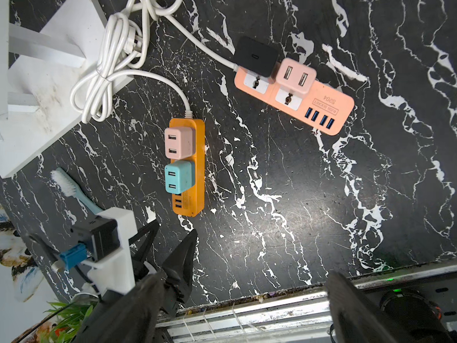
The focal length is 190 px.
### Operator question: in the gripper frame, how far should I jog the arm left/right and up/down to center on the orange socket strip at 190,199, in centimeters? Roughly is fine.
Left 10 centimeters / down 10 centimeters.

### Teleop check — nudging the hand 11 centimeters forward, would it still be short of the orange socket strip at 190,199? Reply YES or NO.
YES.

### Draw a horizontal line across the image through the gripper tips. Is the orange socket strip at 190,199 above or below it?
Above.

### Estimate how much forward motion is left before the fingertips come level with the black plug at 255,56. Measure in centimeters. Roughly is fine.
18 centimeters.

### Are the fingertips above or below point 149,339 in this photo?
Above.

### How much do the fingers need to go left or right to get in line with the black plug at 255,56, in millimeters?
Right 10 millimeters.

